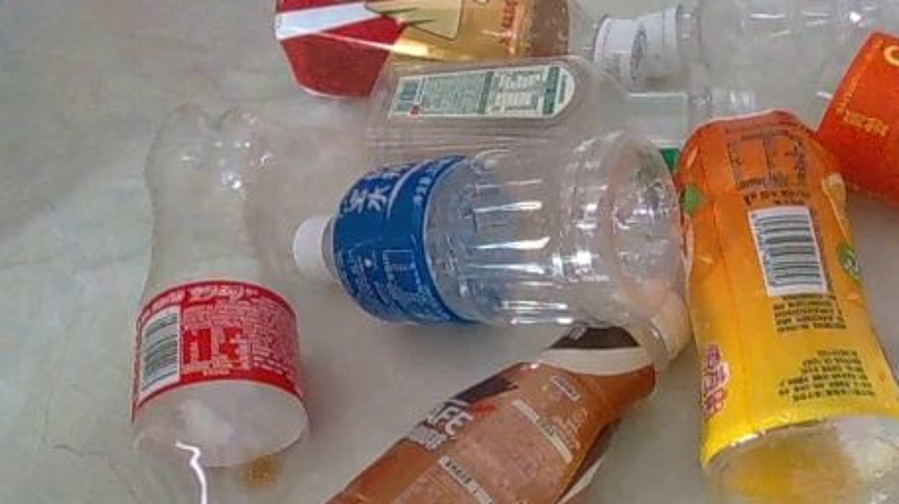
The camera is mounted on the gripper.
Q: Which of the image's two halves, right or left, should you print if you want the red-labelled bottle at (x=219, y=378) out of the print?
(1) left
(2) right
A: (2) right
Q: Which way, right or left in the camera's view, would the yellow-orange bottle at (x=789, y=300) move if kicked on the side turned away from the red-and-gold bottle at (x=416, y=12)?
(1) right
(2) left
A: (2) left
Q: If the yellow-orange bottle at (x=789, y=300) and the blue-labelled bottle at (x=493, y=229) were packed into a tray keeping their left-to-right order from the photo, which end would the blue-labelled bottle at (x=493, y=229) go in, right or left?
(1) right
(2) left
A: (2) left
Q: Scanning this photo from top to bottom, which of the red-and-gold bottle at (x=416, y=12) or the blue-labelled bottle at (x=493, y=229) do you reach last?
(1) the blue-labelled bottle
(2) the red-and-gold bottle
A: (1) the blue-labelled bottle
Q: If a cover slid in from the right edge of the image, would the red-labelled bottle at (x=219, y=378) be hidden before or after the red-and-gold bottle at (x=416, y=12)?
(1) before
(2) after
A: (2) after
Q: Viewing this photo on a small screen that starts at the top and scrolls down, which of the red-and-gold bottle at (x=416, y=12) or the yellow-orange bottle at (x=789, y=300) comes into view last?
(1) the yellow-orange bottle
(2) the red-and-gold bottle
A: (1) the yellow-orange bottle
